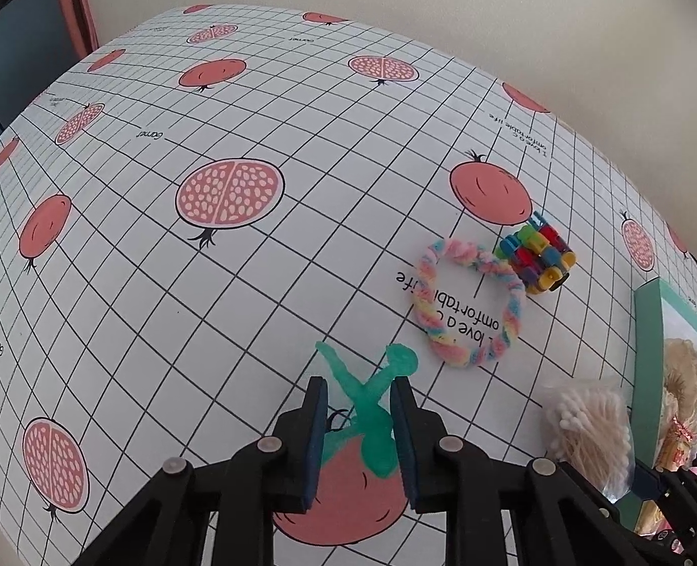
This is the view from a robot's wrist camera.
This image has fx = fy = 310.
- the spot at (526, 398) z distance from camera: 5.9 in
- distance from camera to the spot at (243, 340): 5.7 in
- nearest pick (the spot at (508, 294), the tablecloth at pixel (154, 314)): The tablecloth at pixel (154, 314)
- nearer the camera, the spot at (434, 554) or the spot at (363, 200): The spot at (434, 554)
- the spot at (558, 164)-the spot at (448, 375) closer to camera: The spot at (448, 375)
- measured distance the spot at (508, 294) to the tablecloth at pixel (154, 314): 8.0 in
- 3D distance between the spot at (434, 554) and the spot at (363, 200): 8.1 in
